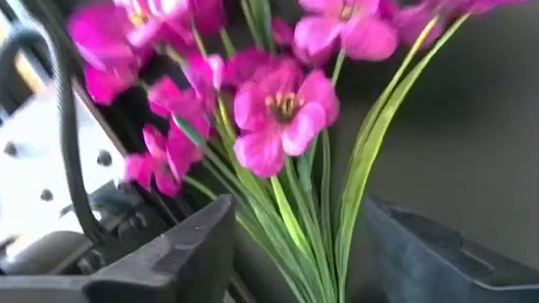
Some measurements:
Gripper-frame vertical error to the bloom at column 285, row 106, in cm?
up by 3 cm
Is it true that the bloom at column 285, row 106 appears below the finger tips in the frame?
no
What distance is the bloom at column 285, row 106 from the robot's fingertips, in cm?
roughly 3 cm
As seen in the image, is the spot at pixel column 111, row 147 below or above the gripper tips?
above
